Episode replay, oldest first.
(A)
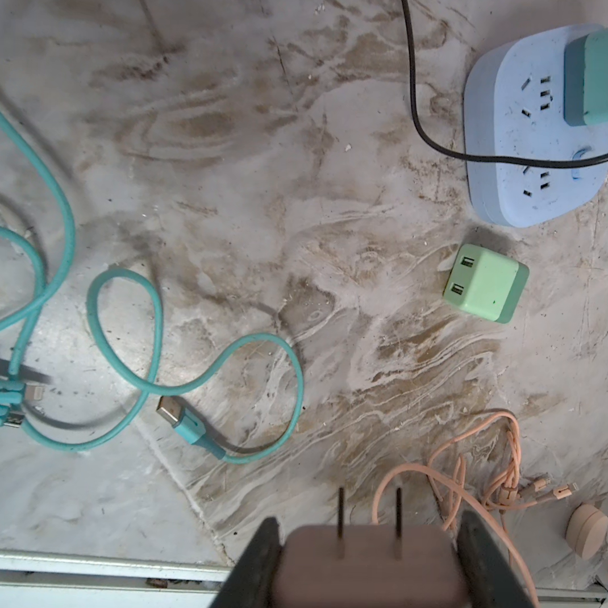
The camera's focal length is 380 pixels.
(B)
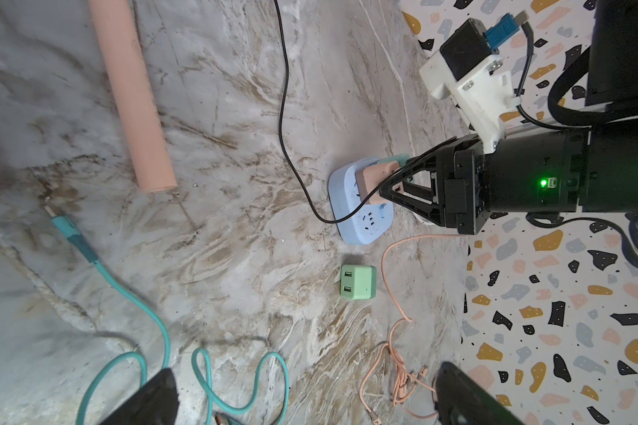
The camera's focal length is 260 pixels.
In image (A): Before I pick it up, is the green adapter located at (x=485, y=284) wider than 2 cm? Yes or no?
Yes.
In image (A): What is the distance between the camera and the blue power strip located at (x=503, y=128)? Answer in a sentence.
From where the picture was taken, the blue power strip located at (x=503, y=128) is about 21.2 cm away.
